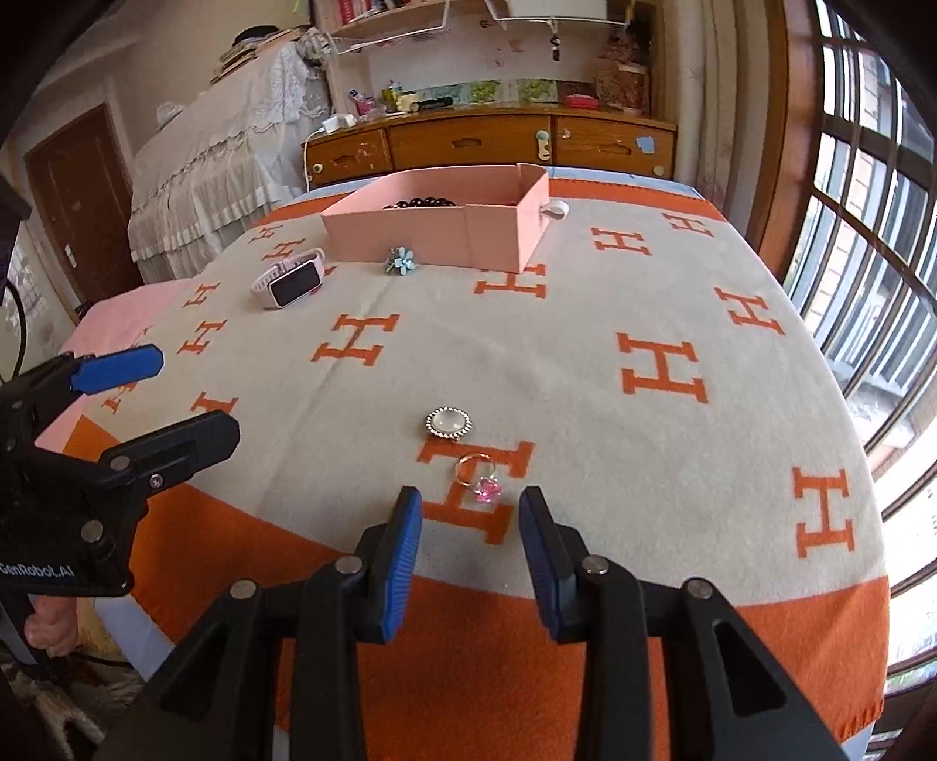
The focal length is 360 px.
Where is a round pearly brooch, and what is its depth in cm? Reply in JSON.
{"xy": [447, 422], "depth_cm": 15.3}
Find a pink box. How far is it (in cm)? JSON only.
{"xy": [434, 228], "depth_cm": 23.0}
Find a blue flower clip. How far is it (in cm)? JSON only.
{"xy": [400, 260], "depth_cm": 24.4}
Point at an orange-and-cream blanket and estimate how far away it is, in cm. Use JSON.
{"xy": [586, 363], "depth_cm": 17.2}
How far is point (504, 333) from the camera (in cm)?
19.3
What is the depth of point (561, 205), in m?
0.241
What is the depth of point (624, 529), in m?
0.118
